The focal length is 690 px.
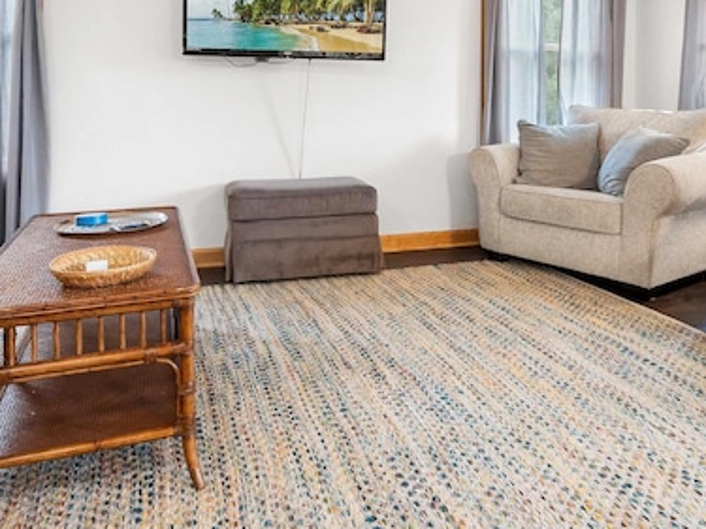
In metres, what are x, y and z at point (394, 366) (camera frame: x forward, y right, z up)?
(2.42, 0.15, -0.35)

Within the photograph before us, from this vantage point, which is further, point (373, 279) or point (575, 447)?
point (373, 279)

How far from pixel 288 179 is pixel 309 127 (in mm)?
374

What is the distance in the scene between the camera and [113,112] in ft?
12.5

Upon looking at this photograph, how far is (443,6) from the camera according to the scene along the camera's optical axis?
423 cm

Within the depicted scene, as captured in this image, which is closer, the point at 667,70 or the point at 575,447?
the point at 575,447

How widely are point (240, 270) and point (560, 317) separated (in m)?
1.61

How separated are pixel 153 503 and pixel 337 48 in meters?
3.00

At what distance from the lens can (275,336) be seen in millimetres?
2760

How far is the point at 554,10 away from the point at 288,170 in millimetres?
2095

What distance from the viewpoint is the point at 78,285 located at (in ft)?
5.36

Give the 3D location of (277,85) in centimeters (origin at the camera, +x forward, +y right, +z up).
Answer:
(401, -44, 106)

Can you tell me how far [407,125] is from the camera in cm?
429

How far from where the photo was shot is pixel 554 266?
3690 mm

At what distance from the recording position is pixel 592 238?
337 centimetres

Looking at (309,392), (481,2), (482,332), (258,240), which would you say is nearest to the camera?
(309,392)

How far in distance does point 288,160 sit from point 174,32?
3.17ft

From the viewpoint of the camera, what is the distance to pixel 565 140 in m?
3.82

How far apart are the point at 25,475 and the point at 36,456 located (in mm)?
288

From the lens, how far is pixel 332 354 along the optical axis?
254 cm

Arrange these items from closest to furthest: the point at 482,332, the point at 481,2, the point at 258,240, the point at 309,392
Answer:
1. the point at 309,392
2. the point at 482,332
3. the point at 258,240
4. the point at 481,2

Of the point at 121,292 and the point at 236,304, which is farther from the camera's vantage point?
the point at 236,304

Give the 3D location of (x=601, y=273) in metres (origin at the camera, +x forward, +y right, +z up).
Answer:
(3.36, 1.24, -0.04)
